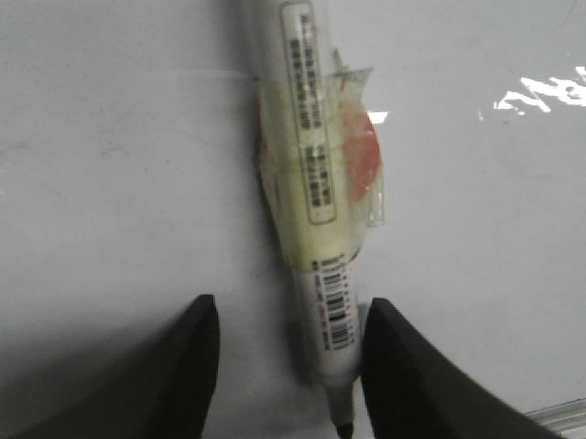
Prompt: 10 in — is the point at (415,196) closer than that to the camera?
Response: Yep.

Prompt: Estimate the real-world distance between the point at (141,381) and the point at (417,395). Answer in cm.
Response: Around 4.6 cm.

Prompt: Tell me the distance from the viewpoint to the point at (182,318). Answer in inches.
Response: Around 3.8 in.

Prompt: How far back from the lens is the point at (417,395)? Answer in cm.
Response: Around 7.6 cm.

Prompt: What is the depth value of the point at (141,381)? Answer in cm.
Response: Around 7.5 cm.

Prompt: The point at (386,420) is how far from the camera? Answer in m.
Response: Around 0.093 m.

